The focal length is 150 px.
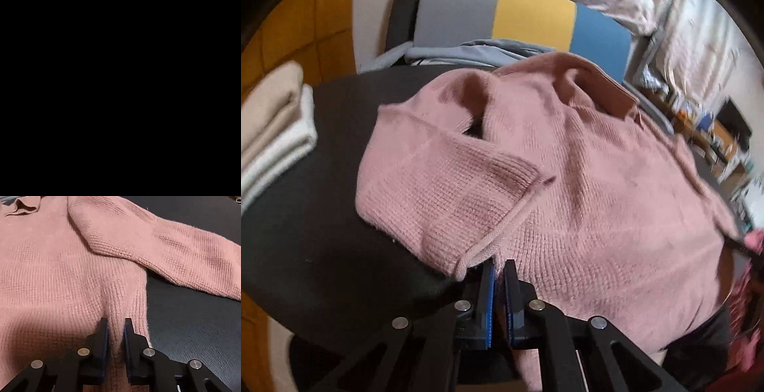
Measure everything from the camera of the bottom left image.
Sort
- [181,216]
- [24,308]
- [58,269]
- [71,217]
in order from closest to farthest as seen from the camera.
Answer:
[24,308]
[58,269]
[71,217]
[181,216]

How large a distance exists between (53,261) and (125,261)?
7.8 cm

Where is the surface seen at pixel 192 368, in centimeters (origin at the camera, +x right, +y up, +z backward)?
(3.8, -3.9, -6.6)

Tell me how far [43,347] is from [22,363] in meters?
0.025

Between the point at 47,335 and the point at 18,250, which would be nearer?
the point at 47,335

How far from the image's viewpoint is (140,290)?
0.440ft

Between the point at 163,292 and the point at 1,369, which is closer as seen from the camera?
the point at 1,369

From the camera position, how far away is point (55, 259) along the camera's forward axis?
152 mm

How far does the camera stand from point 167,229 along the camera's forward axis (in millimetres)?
193

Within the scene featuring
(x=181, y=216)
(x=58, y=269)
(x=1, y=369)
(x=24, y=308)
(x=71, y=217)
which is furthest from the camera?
(x=181, y=216)

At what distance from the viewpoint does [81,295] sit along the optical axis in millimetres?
128

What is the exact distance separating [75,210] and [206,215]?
0.305m

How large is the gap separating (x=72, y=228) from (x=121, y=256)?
86mm

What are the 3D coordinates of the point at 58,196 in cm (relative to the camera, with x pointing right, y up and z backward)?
(-12.0, 18.9, -23.5)

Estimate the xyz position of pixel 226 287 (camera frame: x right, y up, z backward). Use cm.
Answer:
(13.0, 0.6, -15.3)

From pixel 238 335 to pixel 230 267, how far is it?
0.286ft

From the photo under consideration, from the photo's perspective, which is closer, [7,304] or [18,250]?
[7,304]

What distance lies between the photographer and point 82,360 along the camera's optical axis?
0.232ft

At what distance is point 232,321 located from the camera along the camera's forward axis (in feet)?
0.480

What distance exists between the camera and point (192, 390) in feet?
0.186

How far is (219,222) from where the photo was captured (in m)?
0.283

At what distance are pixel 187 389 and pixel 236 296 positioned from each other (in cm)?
15.2

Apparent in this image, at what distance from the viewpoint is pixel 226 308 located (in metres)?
0.153
